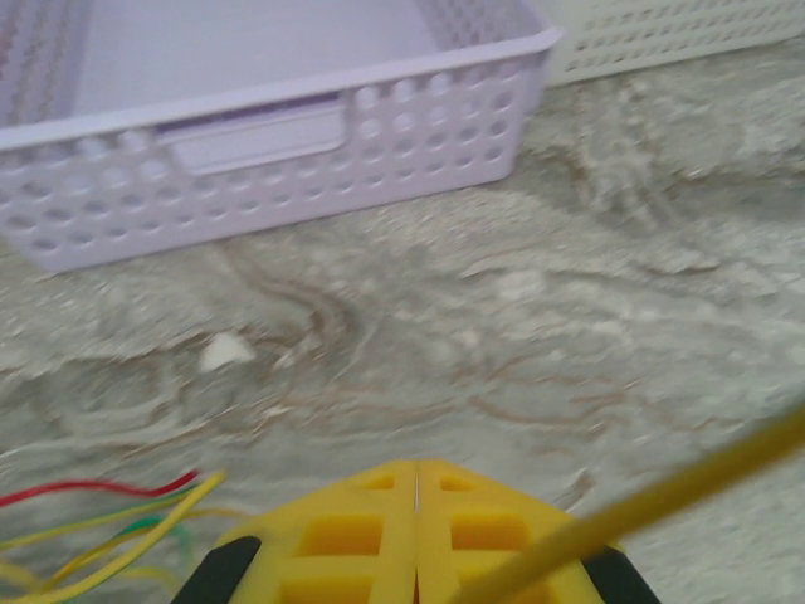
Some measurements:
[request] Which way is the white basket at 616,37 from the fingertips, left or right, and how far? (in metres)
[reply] 0.112 to the right
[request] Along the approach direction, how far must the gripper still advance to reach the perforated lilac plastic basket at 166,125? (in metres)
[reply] 0.114
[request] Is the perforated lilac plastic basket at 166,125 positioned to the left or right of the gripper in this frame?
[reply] left
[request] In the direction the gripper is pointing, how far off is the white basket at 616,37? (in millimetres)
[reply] 241
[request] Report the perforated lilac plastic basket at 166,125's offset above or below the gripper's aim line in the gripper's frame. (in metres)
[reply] 0.054 up
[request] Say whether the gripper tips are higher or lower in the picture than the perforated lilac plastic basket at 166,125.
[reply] lower
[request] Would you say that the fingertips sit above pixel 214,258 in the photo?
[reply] no
